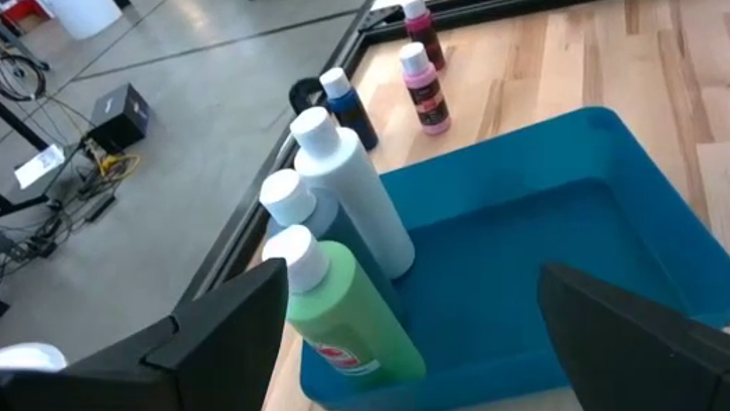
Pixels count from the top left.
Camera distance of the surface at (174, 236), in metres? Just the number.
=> 2.18
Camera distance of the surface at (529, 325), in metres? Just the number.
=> 0.32
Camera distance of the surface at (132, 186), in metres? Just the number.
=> 2.70
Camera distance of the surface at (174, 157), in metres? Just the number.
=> 2.74
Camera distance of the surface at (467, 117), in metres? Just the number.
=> 0.50
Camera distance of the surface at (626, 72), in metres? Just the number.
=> 0.45
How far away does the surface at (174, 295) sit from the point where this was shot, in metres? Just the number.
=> 1.90
